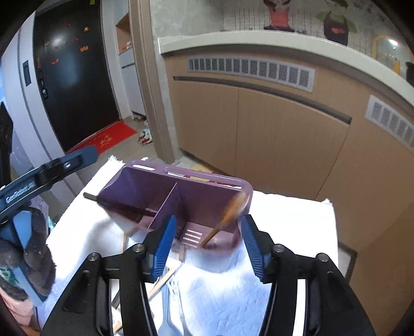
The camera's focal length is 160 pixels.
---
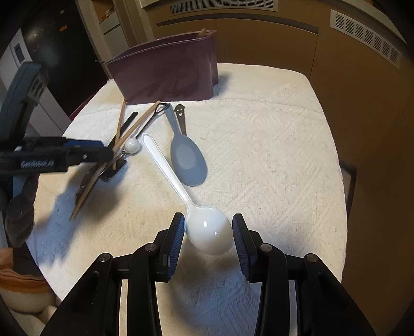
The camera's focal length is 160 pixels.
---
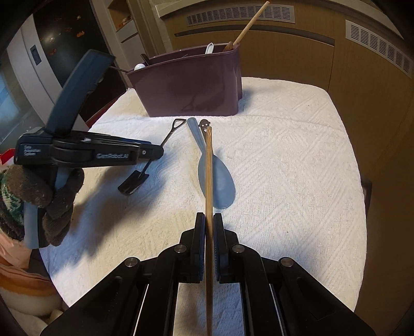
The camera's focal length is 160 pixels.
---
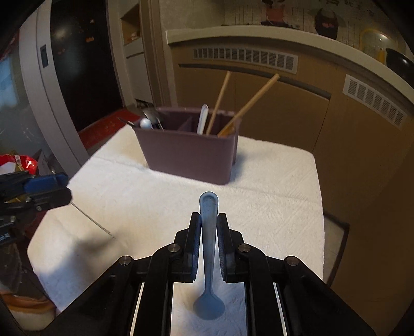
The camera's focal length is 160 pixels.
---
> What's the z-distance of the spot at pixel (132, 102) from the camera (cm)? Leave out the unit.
202.7
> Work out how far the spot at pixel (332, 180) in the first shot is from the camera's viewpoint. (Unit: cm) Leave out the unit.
46.8
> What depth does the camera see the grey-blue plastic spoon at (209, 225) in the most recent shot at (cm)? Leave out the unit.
11.8
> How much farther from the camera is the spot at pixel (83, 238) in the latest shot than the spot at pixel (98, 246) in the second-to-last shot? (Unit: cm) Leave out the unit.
6.0
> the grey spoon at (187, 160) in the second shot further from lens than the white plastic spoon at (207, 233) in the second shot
Yes
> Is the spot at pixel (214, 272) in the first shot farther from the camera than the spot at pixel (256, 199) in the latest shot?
No
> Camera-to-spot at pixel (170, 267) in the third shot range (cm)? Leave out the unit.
6.4
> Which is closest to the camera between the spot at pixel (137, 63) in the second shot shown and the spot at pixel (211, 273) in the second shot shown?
spot at pixel (211, 273) in the second shot shown
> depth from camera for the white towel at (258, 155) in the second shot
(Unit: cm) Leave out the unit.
17.3
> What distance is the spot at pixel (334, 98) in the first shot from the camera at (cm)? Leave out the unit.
32.7
